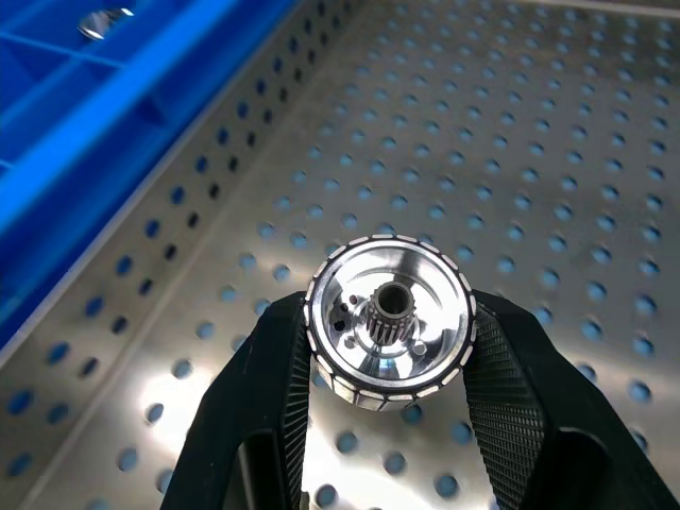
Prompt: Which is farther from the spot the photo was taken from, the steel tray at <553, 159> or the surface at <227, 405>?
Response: The steel tray at <553, 159> is more distant.

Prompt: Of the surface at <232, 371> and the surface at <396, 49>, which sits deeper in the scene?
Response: It would be the surface at <396, 49>.

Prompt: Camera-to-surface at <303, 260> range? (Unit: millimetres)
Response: Close to 187 millimetres.

